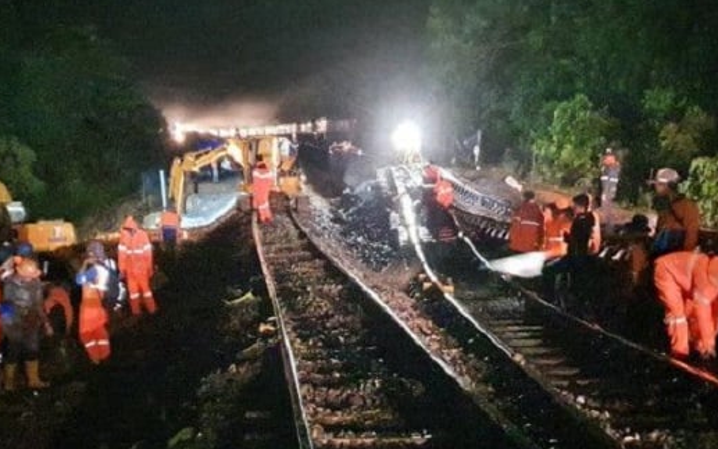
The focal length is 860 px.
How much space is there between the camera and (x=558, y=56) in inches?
1155

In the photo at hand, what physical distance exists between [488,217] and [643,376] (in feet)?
41.0

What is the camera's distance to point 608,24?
80.3 feet

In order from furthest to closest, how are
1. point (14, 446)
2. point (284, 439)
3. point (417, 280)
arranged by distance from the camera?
point (417, 280), point (14, 446), point (284, 439)

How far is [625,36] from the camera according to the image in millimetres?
23216

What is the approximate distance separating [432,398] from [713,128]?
13824mm

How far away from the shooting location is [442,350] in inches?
351

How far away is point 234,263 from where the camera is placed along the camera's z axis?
55.2 ft

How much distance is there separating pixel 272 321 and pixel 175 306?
12.2 ft

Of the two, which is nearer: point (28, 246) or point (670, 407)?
point (670, 407)

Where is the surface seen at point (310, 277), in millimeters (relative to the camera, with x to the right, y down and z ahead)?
(-802, 880, 14308)

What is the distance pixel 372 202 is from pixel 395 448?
1886cm

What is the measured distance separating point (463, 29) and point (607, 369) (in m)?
29.3

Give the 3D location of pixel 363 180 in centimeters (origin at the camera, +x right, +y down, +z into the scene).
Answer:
(18, -181, 3503)

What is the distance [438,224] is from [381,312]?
22.3ft

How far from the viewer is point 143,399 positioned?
8806 millimetres

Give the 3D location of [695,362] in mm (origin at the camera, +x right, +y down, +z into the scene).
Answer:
(3216, 1316, 8009)

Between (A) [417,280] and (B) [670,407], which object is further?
(A) [417,280]

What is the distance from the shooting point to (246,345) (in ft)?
33.0

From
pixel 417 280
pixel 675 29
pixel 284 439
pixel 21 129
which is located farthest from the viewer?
pixel 21 129

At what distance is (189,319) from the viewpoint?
1258 cm

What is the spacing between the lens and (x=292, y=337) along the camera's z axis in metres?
9.84
